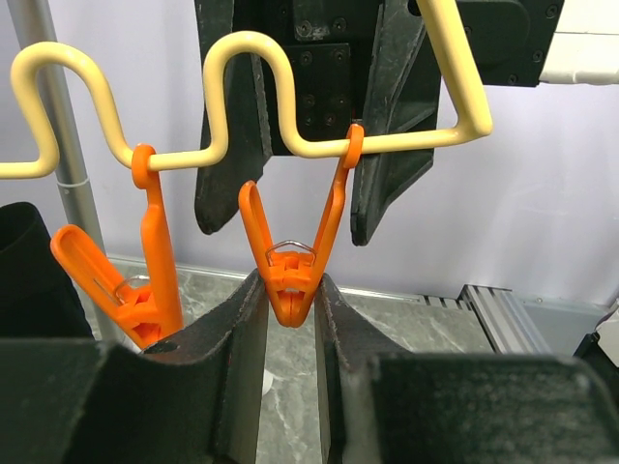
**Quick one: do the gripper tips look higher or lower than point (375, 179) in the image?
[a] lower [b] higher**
a

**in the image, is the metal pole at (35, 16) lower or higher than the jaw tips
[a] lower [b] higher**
b

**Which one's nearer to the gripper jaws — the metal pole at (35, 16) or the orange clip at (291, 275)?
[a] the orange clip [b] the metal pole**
a

